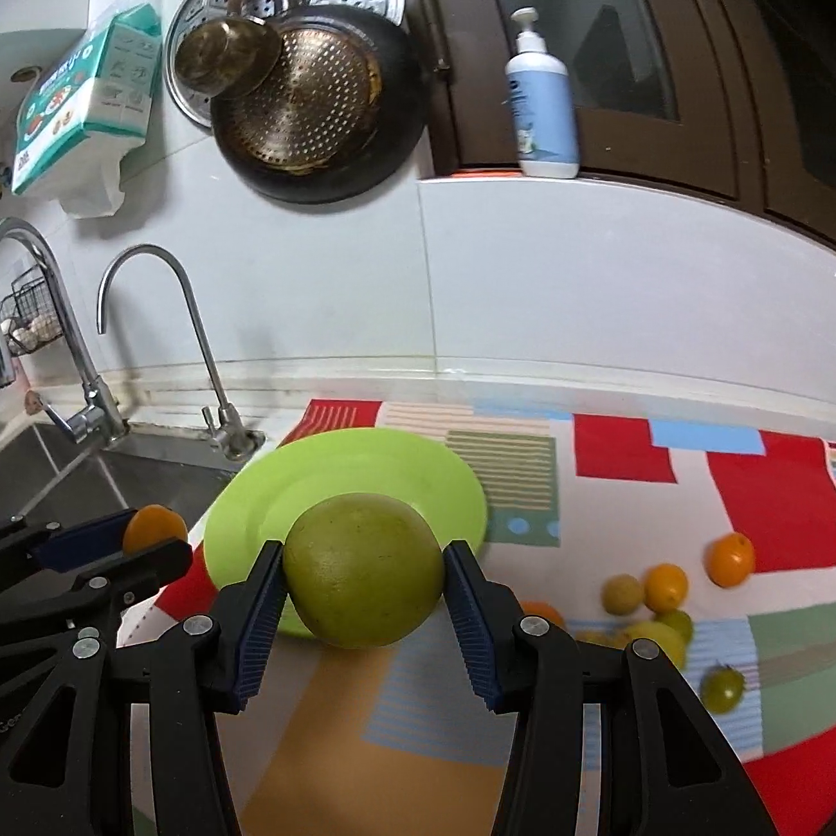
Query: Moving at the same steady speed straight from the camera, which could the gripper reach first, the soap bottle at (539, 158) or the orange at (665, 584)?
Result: the orange
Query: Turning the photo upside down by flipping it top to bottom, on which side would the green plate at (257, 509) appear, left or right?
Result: left
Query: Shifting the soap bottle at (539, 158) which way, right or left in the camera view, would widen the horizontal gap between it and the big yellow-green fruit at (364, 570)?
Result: right
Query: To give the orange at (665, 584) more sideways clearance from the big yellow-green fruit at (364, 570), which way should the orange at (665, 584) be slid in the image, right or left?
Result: right
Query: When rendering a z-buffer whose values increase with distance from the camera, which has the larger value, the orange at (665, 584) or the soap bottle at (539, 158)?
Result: the soap bottle
